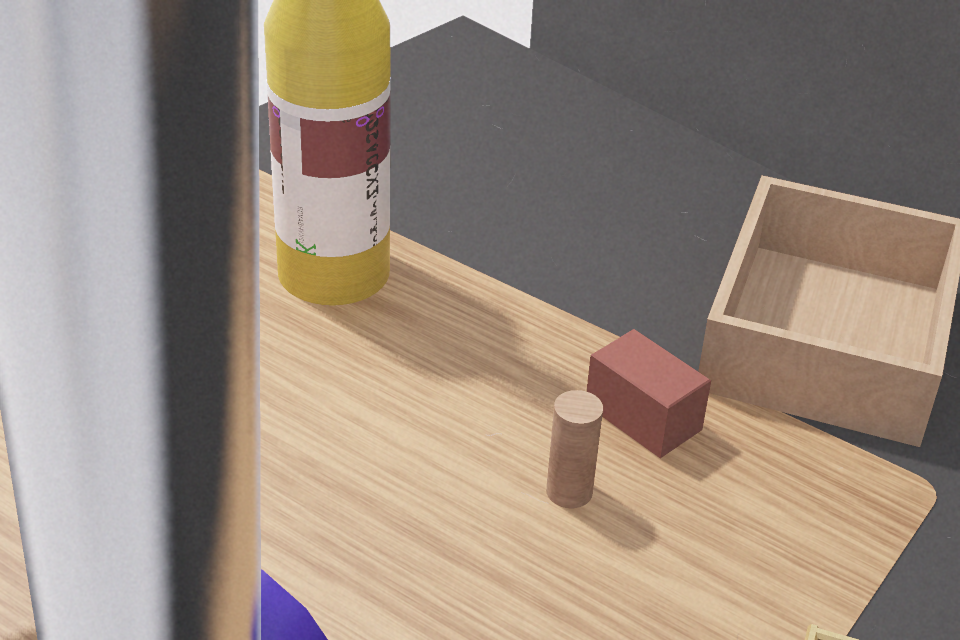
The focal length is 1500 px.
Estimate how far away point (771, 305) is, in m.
1.01
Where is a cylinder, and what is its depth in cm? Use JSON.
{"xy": [574, 448], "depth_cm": 82.9}
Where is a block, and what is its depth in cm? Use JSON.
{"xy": [648, 392], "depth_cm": 87.5}
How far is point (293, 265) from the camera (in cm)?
98.3
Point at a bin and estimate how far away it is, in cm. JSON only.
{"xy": [836, 296], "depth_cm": 101.7}
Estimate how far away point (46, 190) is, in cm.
37.9
